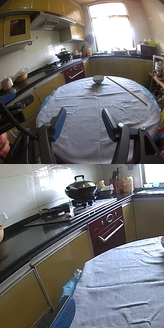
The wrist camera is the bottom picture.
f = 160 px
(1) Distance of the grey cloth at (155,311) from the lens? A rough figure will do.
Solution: Depth: 38cm.
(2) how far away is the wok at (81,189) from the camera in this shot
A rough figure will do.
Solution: 127cm from the camera.
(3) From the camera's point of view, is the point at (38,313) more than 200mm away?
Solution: yes
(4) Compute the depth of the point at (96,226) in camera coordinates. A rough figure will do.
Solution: Close to 98cm.
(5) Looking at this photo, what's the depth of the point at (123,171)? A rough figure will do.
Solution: I'd estimate 204cm.
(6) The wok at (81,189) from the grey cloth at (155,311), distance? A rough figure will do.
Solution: About 112cm.
